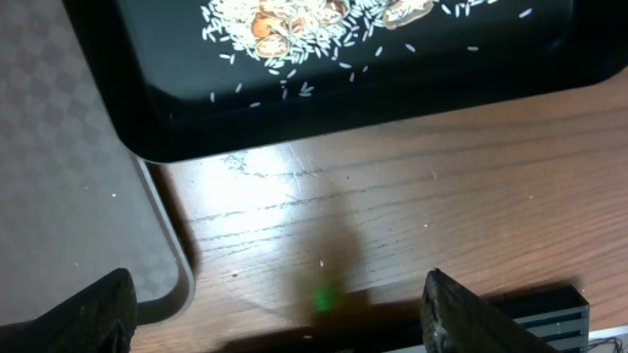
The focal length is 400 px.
**Question:** From the hand camera, give the black tray at x=558, y=50's vertical offset from the gripper centerline.
**Answer:** Target offset 3.4 cm up.

**Question:** How deep is the black tray at x=558, y=50 relative to the fingertips, in the gripper's pointing direction?
**Answer:** Roughly 16.2 cm.

**Question:** What lateral offset separates the black tray at x=558, y=50 from the gripper's fingertips?
**Answer:** 16.4 cm to the right or so.

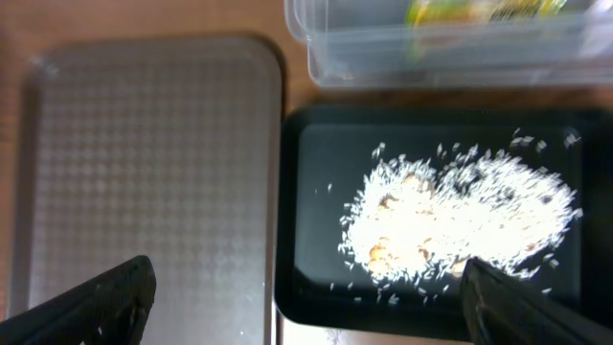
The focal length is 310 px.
**Question:** How deep is the black tray at x=330, y=137 relative to the fingertips, in the gripper's pointing direction?
**Answer:** Roughly 21.6 cm.

**Question:** What lateral offset separates the black tray at x=330, y=137 from the gripper's fingertips?
**Answer:** 2.5 cm to the right or so.

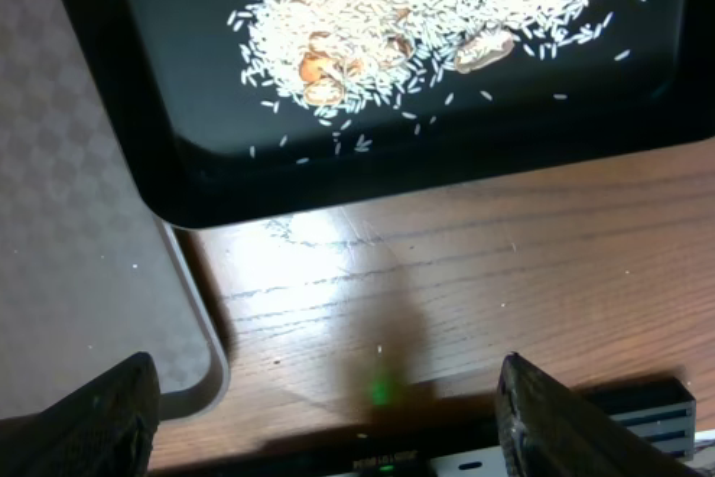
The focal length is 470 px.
**Question:** How deep is the black tray at x=659, y=100 relative to the fingertips, in the gripper's pointing direction?
**Answer:** Roughly 16.1 cm.

**Question:** What lateral offset separates the black tray at x=659, y=100 from the gripper's fingertips?
**Answer:** 16.4 cm to the right or so.

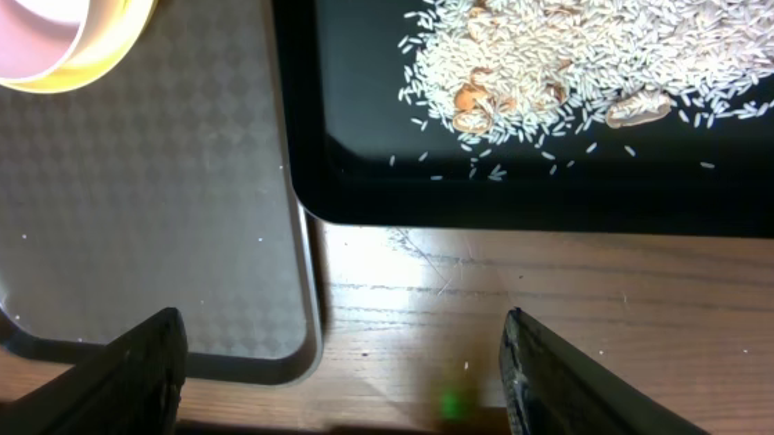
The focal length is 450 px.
**Question:** How deep is the black tray at x=651, y=193 relative to the fingertips, in the gripper's pointing direction?
**Answer:** Roughly 13.6 cm.

**Question:** What lateral offset separates the black tray at x=651, y=193 from the gripper's fingertips?
**Answer:** 16.0 cm to the right or so.

